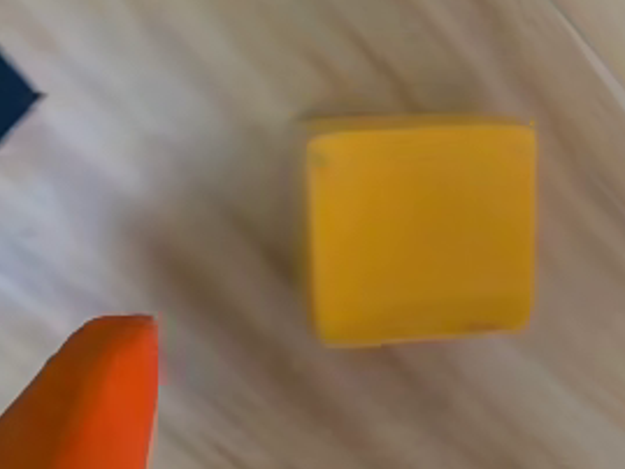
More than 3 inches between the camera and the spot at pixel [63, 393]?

yes

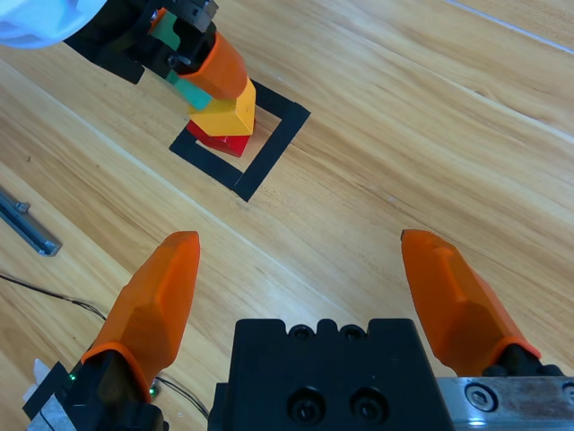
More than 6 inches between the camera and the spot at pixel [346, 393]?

no

